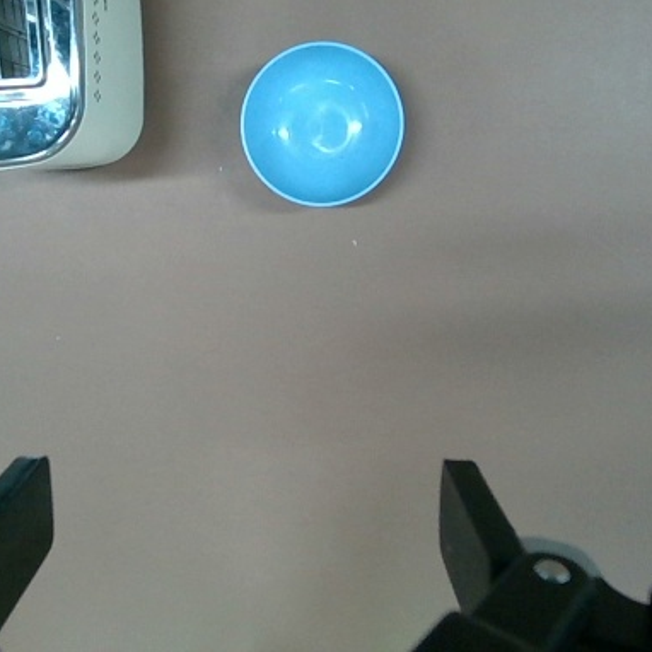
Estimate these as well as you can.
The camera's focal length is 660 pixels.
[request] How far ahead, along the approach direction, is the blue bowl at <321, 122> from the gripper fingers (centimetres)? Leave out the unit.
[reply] 42.5
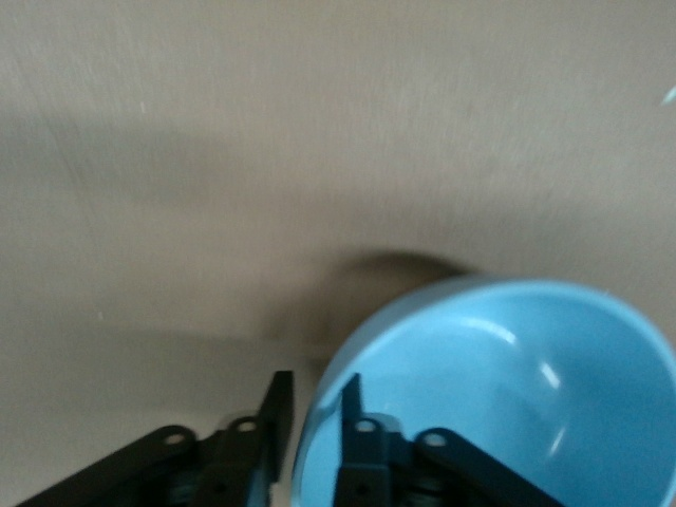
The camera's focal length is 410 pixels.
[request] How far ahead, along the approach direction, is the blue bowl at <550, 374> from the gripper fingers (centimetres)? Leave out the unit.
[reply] 1.8
